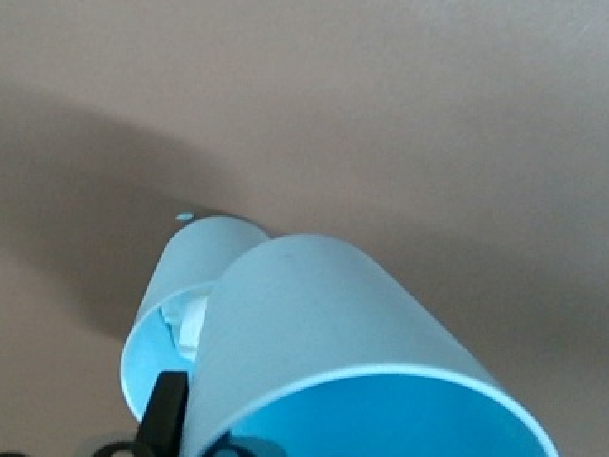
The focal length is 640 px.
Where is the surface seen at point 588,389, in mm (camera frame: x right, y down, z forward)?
(147, 84, 358)

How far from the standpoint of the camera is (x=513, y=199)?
307 millimetres

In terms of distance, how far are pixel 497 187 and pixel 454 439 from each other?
0.527ft

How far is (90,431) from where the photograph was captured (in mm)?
328

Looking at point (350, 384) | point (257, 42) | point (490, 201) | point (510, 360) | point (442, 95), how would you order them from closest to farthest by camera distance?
point (350, 384) < point (257, 42) < point (442, 95) < point (490, 201) < point (510, 360)

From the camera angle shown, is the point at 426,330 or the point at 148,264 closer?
the point at 426,330

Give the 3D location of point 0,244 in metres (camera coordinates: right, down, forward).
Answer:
(-0.139, 0.007, 0.280)

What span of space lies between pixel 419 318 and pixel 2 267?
8.48 inches

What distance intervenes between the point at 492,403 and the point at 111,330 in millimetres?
203

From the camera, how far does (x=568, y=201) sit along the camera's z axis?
31.2cm

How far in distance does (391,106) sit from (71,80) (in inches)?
5.38

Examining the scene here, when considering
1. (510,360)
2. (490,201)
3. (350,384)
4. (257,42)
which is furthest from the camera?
(510,360)

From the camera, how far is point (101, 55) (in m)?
0.254

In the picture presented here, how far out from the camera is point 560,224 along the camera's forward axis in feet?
1.036

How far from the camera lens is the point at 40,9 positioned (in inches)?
9.56

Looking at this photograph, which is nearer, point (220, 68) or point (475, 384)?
point (475, 384)

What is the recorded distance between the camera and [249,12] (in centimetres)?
25.6

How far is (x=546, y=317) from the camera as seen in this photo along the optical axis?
33.6 cm

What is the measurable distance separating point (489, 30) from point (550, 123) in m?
0.052

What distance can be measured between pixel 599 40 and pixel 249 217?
0.553 ft

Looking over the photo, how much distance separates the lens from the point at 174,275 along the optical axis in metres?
0.237

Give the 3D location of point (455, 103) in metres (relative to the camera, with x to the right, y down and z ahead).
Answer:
(0.065, -0.055, 0.285)
